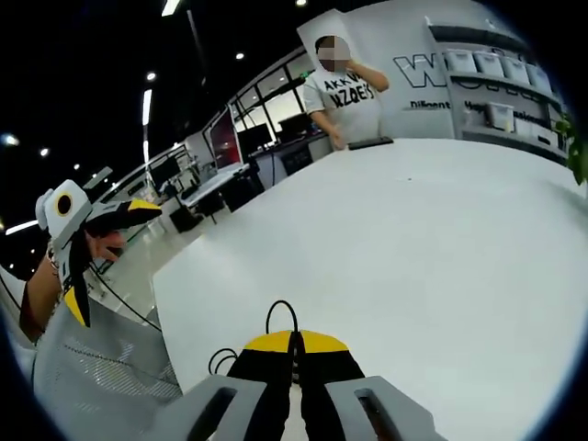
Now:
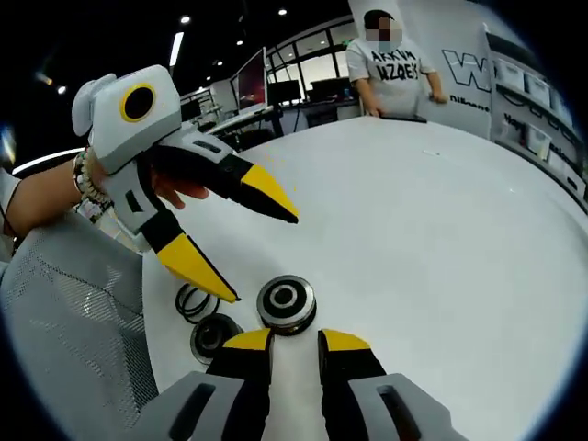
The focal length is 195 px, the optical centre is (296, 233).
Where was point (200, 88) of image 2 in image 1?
[175, 144]
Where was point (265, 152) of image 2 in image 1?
[248, 211]
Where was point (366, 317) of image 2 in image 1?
[362, 354]
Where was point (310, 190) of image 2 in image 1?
[299, 250]
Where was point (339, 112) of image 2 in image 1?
[311, 148]
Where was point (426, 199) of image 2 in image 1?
[402, 234]
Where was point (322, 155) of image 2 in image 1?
[303, 209]
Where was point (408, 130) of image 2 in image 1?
[377, 158]
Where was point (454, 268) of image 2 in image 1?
[433, 294]
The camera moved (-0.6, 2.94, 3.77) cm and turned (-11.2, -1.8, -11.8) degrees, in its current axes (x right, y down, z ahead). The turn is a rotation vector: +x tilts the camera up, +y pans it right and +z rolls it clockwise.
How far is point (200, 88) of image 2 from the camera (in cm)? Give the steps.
Match in image 1: (175, 144)
Lens distortion: too large to triangulate
Depth by eye ≈ 363.2 cm
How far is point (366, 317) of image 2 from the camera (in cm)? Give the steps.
Match in image 1: (362, 354)
Lens distortion: too large to triangulate
Depth by eye ≈ 12.7 cm
